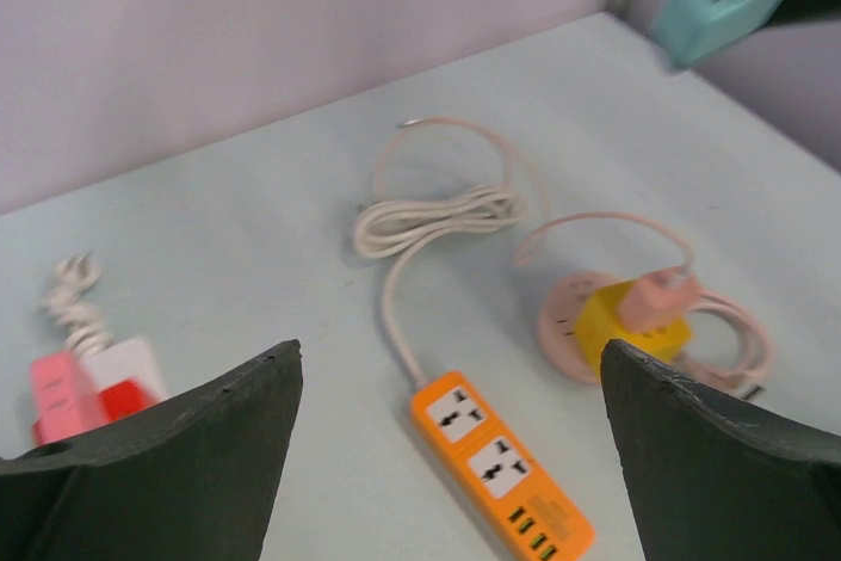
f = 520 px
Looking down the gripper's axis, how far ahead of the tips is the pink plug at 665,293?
13.4cm forward.
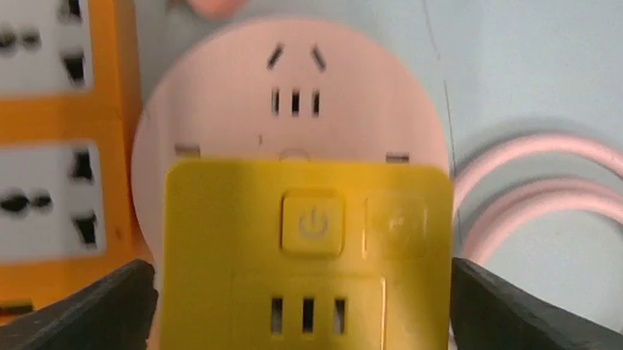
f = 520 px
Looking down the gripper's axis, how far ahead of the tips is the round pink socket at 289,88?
5.4cm forward.
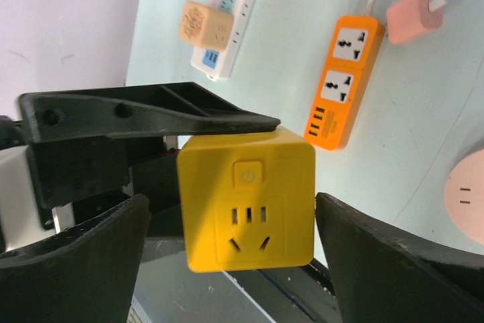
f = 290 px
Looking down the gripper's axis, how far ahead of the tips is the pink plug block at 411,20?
21.0cm forward.
